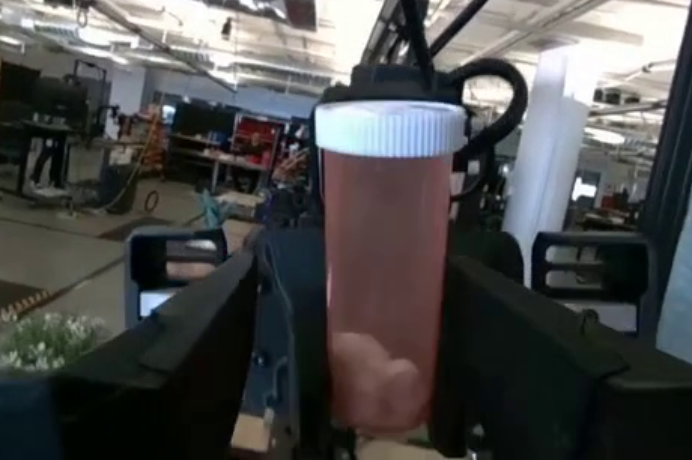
Looking at this image, would you say the white cap at pixel (363,128) sits more than 20 millimetres from the gripper's fingertips in a direct line?
yes
Assuming the fingertips can cover 20 millimetres in a straight line, is the pink medicine bottle at pixel (390,142) close enough for them to reach?
no
